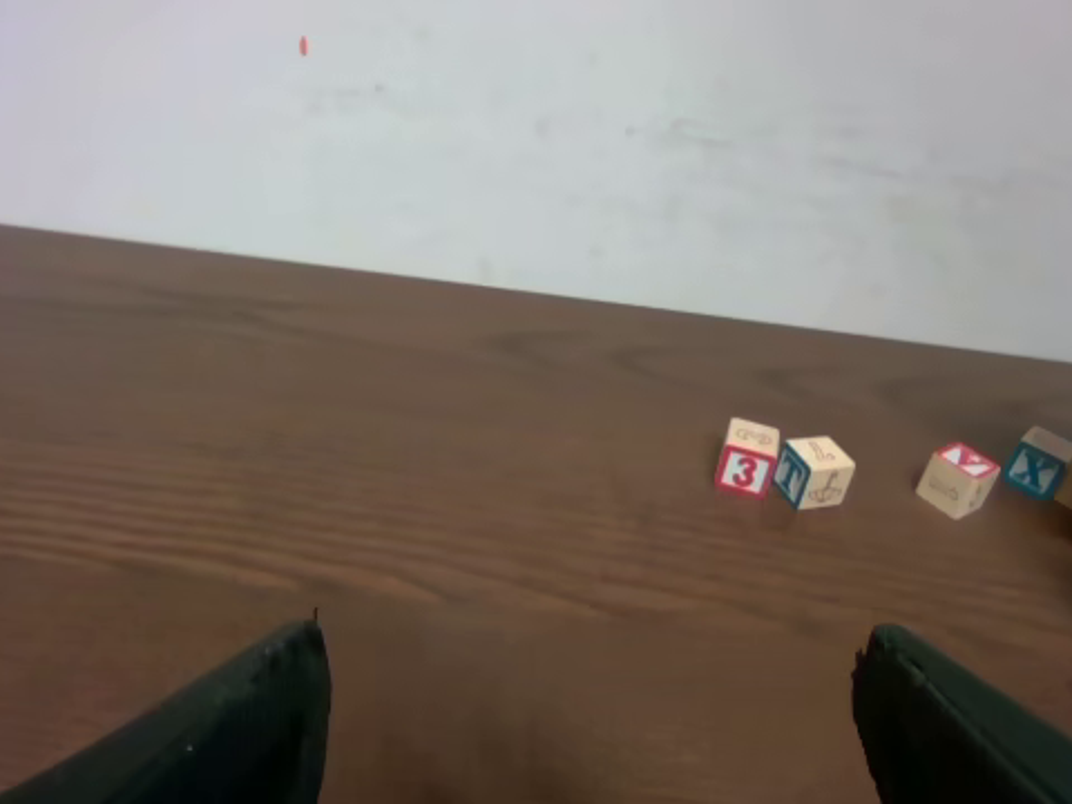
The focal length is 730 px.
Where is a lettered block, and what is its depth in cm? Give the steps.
Position in the image: (751, 443)
Edges: (738, 491), (758, 425)
Span in pixels = sqrt((758 - 738)^2 + (491 - 425)^2) = 69 px
Real span: about 3.9 cm
Distance from the camera = focal length * real span / span in pixels = 730 * 3.9 / 69 = 41.3 cm
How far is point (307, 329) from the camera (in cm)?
50.3
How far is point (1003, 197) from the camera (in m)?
0.572
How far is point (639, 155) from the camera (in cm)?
55.2
